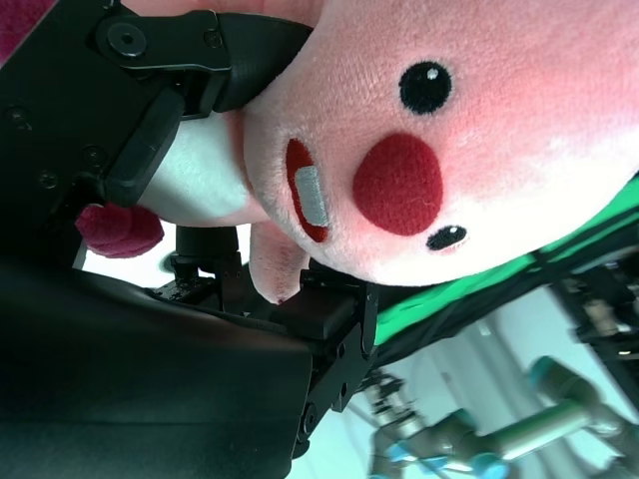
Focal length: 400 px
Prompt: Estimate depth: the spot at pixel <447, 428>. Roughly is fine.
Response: 102 centimetres

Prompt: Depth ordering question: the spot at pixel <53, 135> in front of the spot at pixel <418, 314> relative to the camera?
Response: yes

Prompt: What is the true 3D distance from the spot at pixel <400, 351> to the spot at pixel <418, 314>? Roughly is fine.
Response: 28 centimetres

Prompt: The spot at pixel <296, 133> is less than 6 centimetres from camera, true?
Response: no

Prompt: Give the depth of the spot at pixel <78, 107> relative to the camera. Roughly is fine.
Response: 6 centimetres

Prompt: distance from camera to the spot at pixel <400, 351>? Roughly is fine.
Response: 113 centimetres

